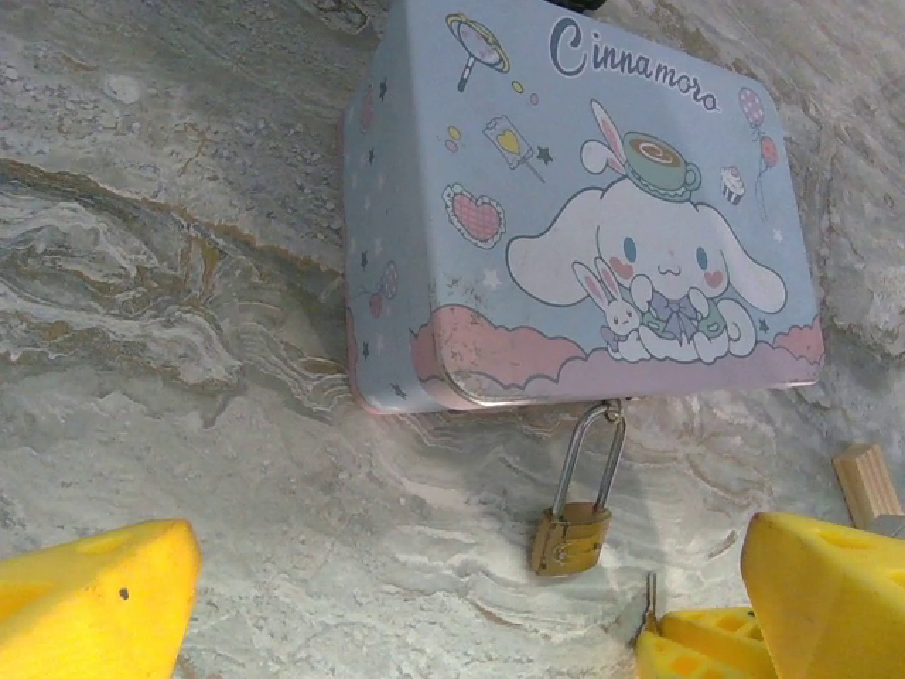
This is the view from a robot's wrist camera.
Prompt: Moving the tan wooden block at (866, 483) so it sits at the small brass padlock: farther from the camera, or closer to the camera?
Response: Closer.

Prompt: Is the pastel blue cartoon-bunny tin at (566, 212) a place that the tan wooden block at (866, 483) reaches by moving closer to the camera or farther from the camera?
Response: Closer.

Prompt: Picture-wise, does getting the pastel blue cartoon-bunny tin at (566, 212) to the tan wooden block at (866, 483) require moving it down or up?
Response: Down.

